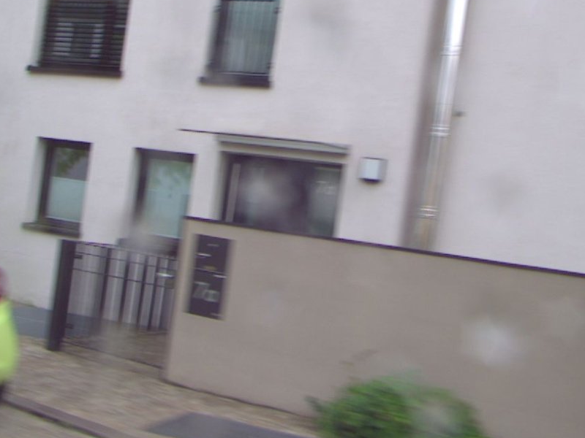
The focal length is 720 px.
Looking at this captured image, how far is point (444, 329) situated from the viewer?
17.9 ft

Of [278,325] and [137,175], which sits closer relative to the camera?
[278,325]

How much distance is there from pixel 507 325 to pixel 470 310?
28cm

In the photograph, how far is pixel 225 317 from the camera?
6.39 metres

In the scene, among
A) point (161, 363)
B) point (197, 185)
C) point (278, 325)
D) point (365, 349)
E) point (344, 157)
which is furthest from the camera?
point (197, 185)

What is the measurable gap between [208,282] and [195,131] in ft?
11.8

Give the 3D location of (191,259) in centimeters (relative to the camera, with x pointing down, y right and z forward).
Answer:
(36, -92, 663)

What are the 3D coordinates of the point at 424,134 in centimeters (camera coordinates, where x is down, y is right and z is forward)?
(-101, 166, 908)

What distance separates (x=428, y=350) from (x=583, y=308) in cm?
118

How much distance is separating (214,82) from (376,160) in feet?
8.60

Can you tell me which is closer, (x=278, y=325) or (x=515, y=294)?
(x=515, y=294)

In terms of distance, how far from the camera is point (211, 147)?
31.6 ft

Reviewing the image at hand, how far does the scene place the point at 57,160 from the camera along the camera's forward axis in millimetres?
11108

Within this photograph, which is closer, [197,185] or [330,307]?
[330,307]

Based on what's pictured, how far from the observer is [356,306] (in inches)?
228

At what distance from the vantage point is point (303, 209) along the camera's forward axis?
30.3ft

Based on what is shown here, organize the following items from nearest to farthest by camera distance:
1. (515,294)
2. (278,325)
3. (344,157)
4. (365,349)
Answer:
(515,294)
(365,349)
(278,325)
(344,157)

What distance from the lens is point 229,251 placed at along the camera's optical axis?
21.2 feet

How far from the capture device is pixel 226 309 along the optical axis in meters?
6.38

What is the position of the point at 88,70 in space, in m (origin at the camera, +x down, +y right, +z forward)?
(-2.08, -2.97, 10.69)

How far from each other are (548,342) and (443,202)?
3.91m

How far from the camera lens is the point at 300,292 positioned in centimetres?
606

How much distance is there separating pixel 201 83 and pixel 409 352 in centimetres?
534
